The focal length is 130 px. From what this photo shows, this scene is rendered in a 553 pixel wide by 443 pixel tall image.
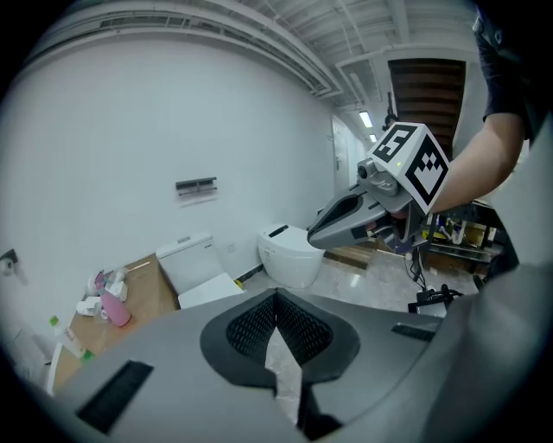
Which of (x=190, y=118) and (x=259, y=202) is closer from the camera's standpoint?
(x=190, y=118)

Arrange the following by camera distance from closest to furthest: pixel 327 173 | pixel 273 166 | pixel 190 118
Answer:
pixel 190 118
pixel 273 166
pixel 327 173

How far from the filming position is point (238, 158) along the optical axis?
111.7 centimetres

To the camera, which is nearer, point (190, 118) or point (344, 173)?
point (190, 118)

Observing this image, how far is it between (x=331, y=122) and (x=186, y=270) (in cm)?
354.3

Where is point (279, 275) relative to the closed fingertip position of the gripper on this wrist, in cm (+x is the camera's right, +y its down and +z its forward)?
(2.0, 47.5, 113.6)

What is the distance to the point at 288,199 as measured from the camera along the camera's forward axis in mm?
1690

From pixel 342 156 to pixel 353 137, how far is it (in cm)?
167.3

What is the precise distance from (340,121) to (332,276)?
3695 mm

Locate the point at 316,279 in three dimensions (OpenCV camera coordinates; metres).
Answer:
(0.427, 0.606, 1.304)

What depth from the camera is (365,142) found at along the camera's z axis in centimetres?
389.7

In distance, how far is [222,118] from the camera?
0.93 m

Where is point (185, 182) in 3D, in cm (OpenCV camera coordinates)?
(-62.1, -27.5, 76.6)

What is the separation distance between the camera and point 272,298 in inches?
3.89

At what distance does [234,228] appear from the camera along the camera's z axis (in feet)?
3.96

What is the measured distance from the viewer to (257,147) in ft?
4.09

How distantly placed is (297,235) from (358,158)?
4511 mm

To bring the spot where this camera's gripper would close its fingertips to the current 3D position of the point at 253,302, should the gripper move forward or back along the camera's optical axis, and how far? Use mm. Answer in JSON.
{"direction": "back", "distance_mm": 23}

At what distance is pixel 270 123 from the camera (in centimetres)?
129.6

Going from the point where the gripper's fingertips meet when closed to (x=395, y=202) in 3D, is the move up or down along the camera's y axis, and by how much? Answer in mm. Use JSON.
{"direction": "up", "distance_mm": 74}

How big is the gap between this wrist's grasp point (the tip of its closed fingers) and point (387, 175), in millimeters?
162

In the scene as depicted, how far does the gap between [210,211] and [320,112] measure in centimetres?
267.5

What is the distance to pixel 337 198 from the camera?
19.4 cm

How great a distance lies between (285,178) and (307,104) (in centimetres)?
149.1

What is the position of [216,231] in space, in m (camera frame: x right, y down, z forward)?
(-0.525, 0.079, 1.080)

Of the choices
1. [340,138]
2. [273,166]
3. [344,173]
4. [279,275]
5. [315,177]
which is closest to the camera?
[279,275]
